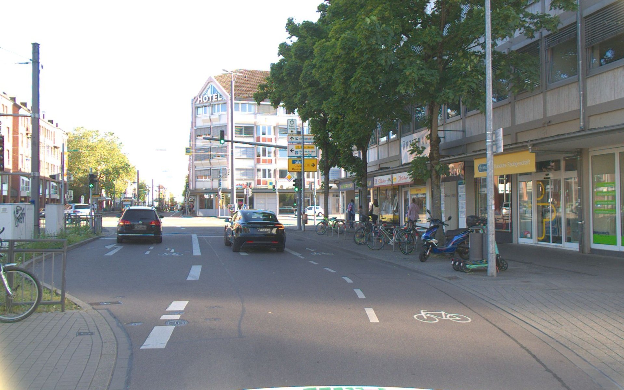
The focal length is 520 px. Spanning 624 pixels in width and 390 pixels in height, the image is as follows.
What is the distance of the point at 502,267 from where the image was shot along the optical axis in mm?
12730

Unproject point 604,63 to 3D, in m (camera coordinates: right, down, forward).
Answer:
(9.97, -4.24, 18.21)

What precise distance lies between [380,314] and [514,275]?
5.47 metres

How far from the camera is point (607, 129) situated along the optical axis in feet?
41.4

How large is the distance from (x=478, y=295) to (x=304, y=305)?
10.1ft

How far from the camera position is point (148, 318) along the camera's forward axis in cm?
710

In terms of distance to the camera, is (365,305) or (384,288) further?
(384,288)

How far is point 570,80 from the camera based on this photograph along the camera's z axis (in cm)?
1645

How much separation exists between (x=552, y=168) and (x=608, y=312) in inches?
519

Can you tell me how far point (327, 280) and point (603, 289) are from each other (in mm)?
5238

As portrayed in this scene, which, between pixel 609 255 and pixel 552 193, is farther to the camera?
pixel 552 193

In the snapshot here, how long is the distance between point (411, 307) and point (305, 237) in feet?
60.2

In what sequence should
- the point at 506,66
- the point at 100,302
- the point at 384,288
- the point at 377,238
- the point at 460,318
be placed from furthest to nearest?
the point at 377,238, the point at 506,66, the point at 384,288, the point at 100,302, the point at 460,318

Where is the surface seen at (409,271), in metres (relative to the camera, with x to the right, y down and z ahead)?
(2.28, 1.87, 12.93)

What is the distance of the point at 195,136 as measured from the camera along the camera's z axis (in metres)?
79.1

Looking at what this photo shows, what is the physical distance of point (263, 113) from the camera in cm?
7733

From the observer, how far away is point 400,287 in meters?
10.0

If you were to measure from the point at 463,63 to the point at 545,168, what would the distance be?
7.99m

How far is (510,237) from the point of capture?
1967 cm

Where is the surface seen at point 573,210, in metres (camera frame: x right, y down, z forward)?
(8.34, 0.59, 17.08)

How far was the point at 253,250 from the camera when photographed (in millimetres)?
19115

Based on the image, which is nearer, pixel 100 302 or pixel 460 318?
pixel 460 318

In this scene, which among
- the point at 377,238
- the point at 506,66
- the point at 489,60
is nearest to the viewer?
the point at 489,60
